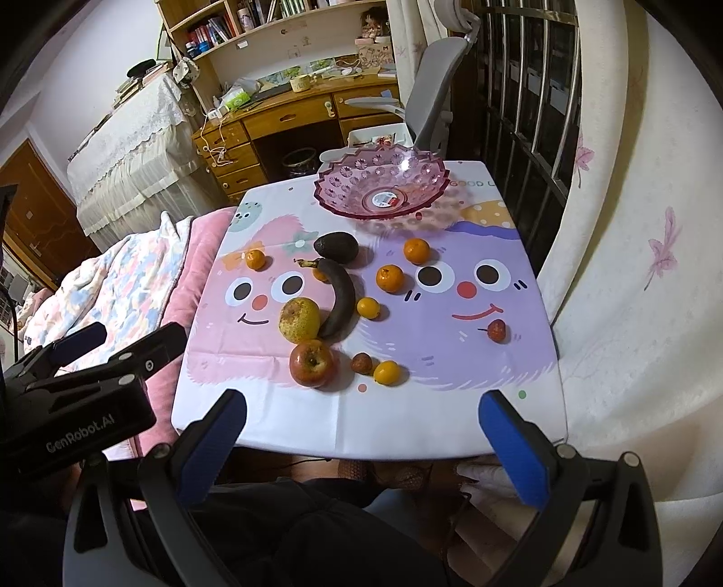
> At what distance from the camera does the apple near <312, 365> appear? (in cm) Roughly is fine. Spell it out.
Thirty-six centimetres.
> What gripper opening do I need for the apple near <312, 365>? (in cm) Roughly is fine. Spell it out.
Six centimetres.
